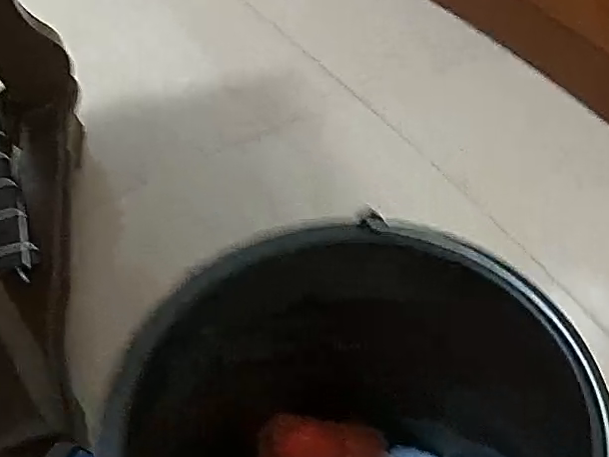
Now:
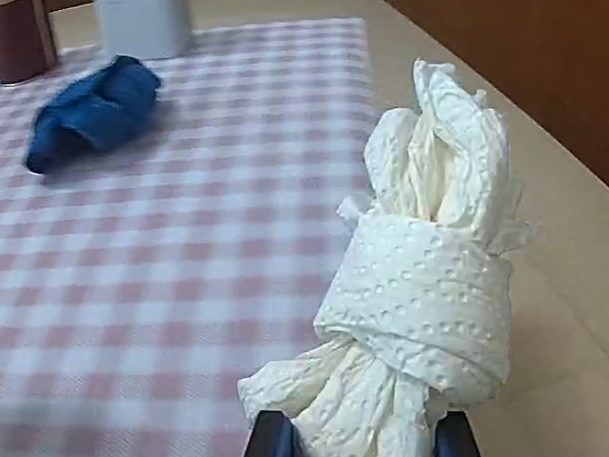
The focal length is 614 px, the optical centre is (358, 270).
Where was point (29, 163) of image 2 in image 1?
out of view
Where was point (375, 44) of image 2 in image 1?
out of view
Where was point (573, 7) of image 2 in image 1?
out of view
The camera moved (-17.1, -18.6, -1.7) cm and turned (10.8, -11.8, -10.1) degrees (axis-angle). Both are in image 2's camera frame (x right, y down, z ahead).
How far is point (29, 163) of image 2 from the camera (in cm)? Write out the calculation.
In image 1: out of view, so can't triangulate
Depth ≈ 34.7 cm
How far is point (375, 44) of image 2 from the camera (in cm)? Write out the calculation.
In image 1: out of view, so can't triangulate
Depth ≈ 176.9 cm
